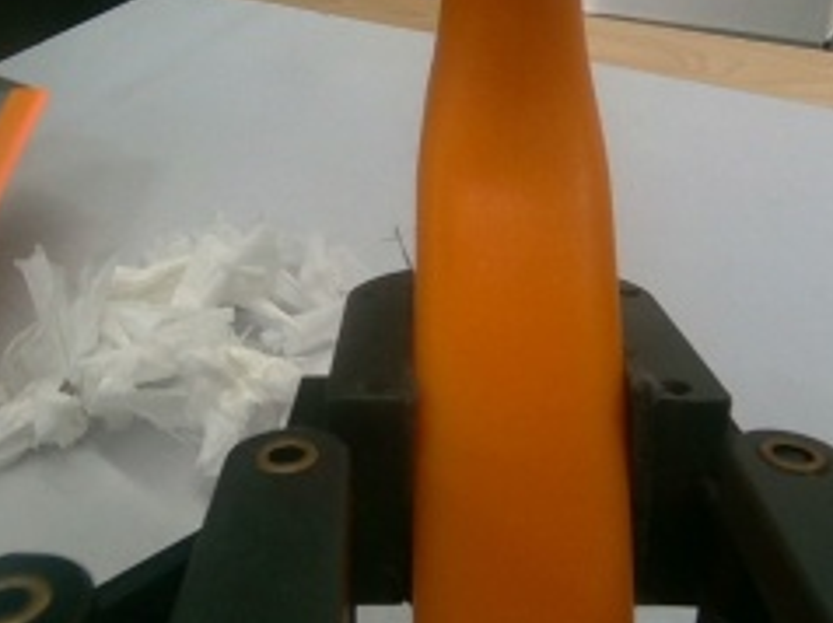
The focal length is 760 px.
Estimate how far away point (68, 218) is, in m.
0.381
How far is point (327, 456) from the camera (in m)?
0.072
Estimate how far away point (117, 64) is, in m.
0.526
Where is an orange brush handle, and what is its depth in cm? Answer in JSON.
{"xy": [523, 579], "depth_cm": 7.2}
